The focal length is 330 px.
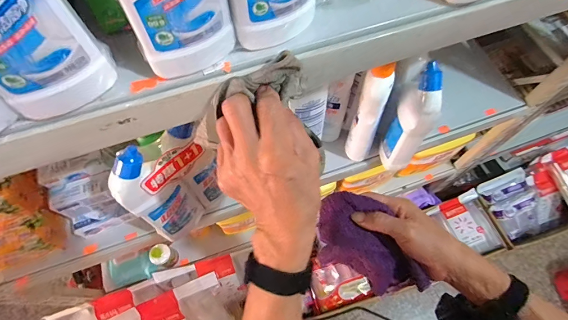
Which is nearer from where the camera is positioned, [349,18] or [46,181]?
[349,18]

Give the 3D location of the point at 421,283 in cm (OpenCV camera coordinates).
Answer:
(16.8, 15.1, 40.2)

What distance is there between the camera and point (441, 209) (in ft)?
4.047

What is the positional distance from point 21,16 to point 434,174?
1054 millimetres

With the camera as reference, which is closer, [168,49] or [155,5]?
[155,5]

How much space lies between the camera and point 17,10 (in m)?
0.213

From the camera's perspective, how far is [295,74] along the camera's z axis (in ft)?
1.057

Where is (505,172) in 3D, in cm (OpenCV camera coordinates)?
(92.5, 5.1, 134.1)

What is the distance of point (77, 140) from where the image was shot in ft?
1.029

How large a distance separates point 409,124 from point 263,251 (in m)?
0.320

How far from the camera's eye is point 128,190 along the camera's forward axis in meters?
0.431

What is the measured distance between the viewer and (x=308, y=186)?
29.5cm

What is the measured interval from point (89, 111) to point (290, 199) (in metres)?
0.195

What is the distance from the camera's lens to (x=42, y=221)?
582mm

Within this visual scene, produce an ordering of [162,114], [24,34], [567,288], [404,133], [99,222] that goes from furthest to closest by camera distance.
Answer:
[567,288] > [99,222] > [404,133] > [162,114] > [24,34]

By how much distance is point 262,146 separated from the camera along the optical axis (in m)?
0.276

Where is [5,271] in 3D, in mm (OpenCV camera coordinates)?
(-481, 193, 596)

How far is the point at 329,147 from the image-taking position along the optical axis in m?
0.700

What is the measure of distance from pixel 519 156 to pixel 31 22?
1.628m

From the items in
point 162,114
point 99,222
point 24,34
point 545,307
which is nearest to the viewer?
point 24,34

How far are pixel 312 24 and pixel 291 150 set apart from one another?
0.470ft

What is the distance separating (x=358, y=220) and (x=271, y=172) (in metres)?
0.184

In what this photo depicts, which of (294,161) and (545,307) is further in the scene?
(545,307)
